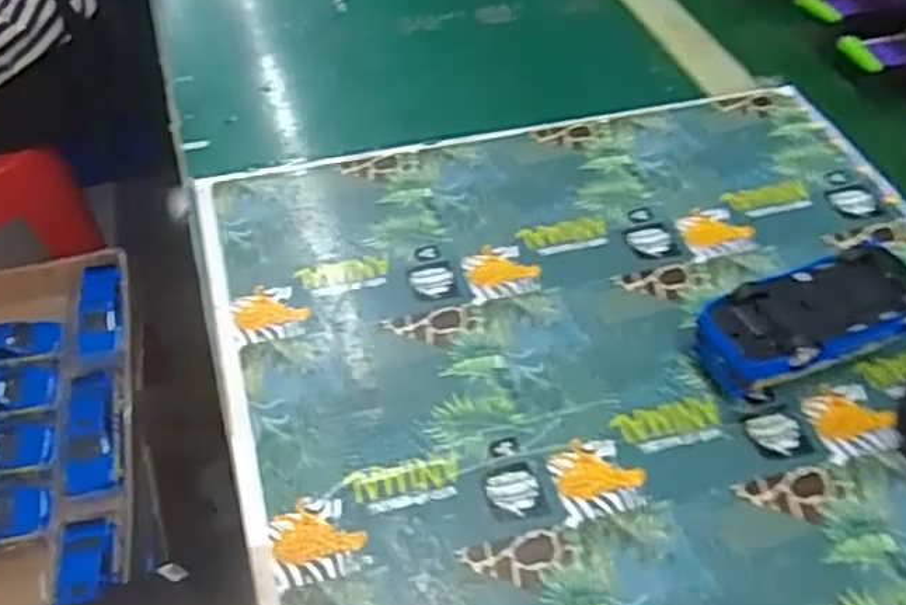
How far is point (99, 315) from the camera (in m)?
0.86
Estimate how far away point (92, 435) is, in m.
0.77
